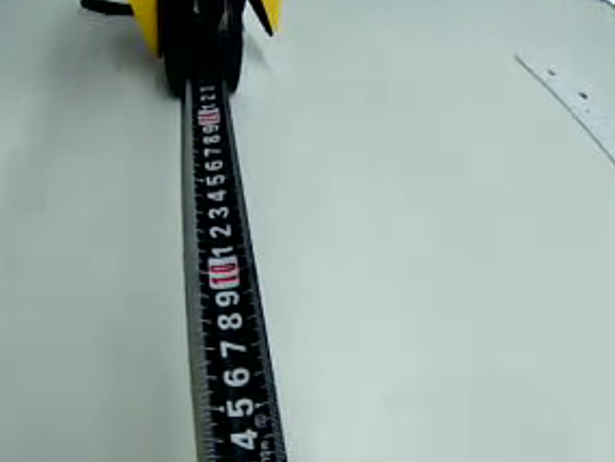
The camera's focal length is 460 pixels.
From where this photo was taken, how far away is point (467, 413)? No need to be exact.
approximately 146mm
From where this photo was taken, how far away is point (449, 286)? No need to be exact.
approximately 183mm
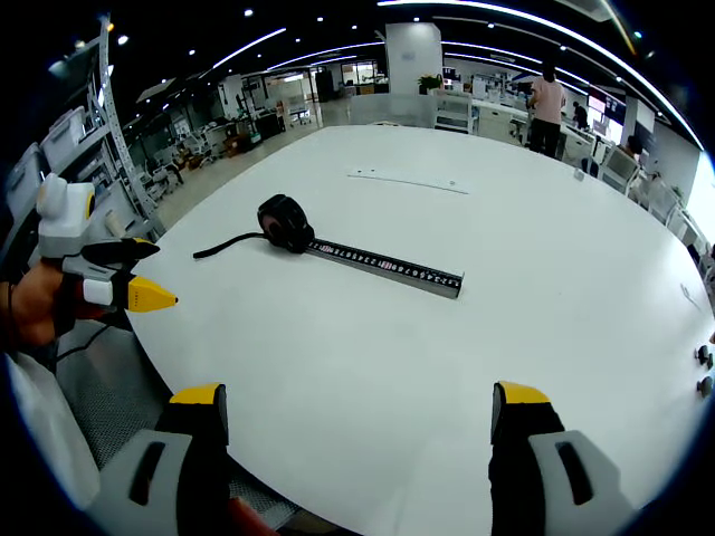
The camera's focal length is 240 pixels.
From where this photo was taken, how far away is point (532, 286)? No need to be exact.
approximately 282mm
From where this photo was taken, how far away is point (451, 114)? No need to be exact.
approximately 2357mm
